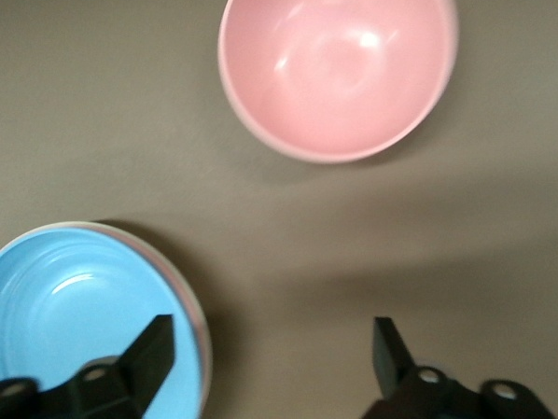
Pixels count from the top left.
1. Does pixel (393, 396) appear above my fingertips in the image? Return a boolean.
false
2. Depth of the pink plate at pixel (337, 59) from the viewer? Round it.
26 centimetres
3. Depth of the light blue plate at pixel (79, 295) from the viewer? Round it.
29 centimetres
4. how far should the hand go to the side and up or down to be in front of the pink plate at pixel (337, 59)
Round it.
4 centimetres right, then 15 centimetres up
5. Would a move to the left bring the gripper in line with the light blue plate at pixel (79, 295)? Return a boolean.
true
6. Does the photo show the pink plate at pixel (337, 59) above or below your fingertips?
above
